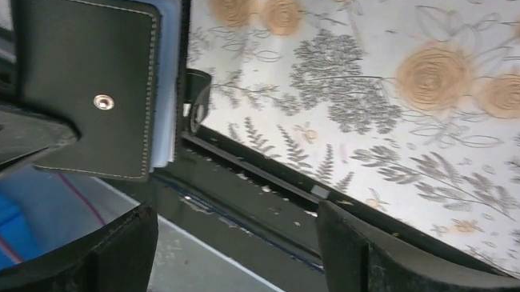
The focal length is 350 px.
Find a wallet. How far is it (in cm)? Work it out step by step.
Location: (104, 77)
Opposite edges: (16, 67), (208, 89)
Size in pixels = sqrt((208 - 16)**2 + (89 - 67)**2) = 193 px
Actual size ~ 9.8 cm
Distance from the camera = focal length * actual size / size in pixels = 350 * 9.8 / 193 = 17.8 cm
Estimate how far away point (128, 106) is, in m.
0.176
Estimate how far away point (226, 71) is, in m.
0.283
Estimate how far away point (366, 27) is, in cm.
21.5
